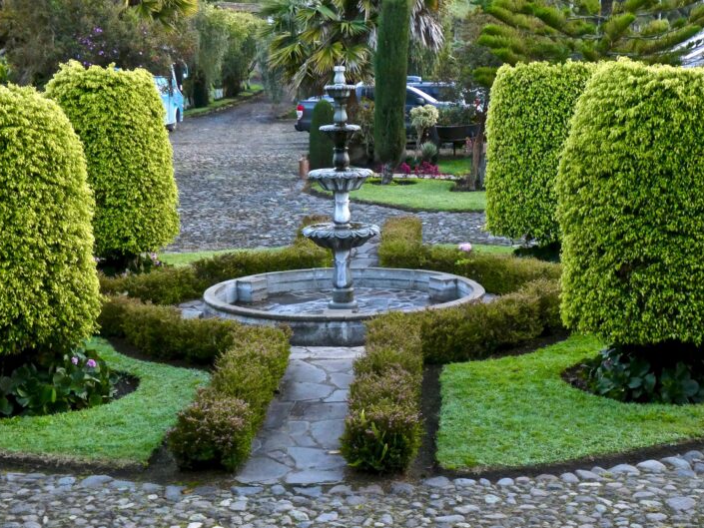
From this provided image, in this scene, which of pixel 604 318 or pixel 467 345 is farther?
pixel 467 345

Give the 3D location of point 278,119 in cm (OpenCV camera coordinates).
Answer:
(-319, -624, 4227)

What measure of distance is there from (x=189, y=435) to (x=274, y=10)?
23542mm

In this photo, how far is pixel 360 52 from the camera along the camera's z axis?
2442 centimetres

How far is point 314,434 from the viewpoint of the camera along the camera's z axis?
661 cm

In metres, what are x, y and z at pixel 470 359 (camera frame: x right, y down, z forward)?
(1.01, 0.82, 8.37)

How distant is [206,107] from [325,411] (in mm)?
42503

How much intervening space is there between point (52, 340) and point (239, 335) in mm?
1463

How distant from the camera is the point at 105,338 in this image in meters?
9.12

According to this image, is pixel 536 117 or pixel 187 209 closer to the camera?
pixel 536 117

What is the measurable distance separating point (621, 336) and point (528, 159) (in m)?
5.00

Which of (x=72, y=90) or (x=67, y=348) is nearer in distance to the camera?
(x=67, y=348)

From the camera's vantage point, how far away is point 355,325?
8.88 metres

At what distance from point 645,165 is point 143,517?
13.2 feet

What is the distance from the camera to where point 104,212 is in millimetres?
10686

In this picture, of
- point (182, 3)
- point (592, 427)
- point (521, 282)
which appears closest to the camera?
point (592, 427)

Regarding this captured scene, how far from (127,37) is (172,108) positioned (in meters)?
13.4

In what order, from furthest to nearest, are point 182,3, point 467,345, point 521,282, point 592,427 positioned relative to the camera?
point 182,3
point 521,282
point 467,345
point 592,427

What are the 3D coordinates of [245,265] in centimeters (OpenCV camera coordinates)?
(-122, 2, 1119)

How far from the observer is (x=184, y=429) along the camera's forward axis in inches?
231

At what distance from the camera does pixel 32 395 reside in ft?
22.9

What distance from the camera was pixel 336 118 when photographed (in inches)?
372

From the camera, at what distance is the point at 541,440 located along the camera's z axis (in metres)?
6.36
